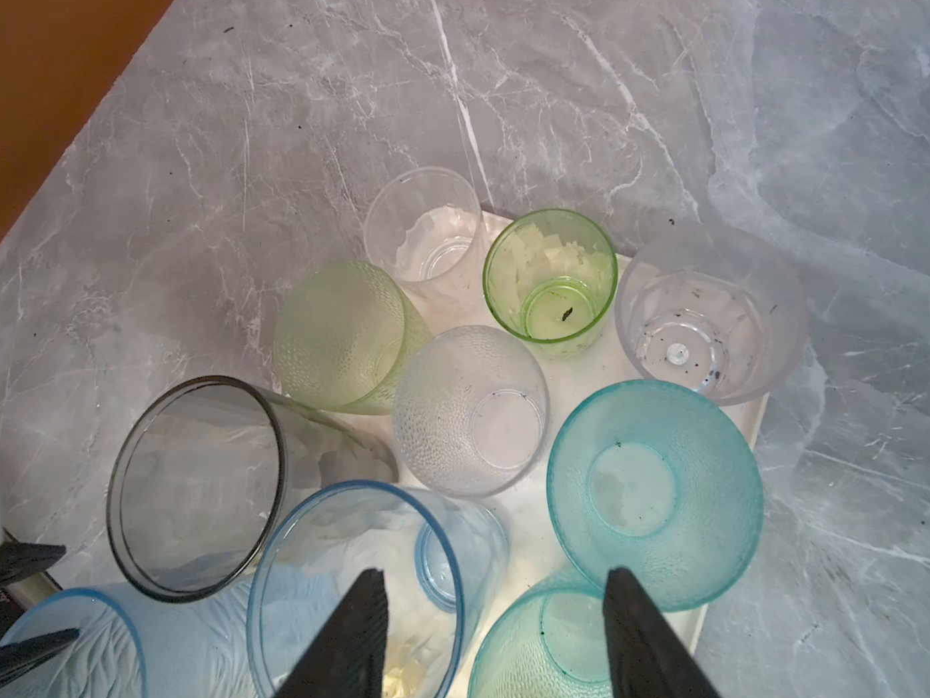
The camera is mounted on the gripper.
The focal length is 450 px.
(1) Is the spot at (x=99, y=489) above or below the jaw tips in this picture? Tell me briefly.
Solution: The spot at (x=99, y=489) appears above the jaw tips in the picture.
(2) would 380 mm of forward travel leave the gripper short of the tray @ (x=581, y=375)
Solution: No.
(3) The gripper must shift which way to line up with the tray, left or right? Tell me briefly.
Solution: It's right for the tray.
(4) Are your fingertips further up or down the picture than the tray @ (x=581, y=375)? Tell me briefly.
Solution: In the picture, the fingertips appear further down.
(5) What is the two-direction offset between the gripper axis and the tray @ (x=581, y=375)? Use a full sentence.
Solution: It's 57 mm to the right and 72 mm down in the gripper's frame.
